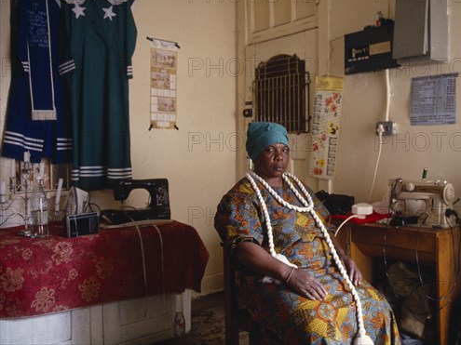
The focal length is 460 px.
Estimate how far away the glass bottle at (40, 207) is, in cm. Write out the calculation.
Edge pixels: (39, 176), (39, 237)
Real size: about 32.6 cm
Size in the image = 237 - 176 = 61 px
Depth = focal length * real size / size in the image = 460 * 32.6 / 61 = 245.8 cm
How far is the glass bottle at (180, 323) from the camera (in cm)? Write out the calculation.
Edge pixels: (179, 311), (179, 336)
Real size: about 14.8 cm
Size in the image = 336 - 311 = 25 px
Depth = focal length * real size / size in the image = 460 * 14.8 / 25 = 272.3 cm
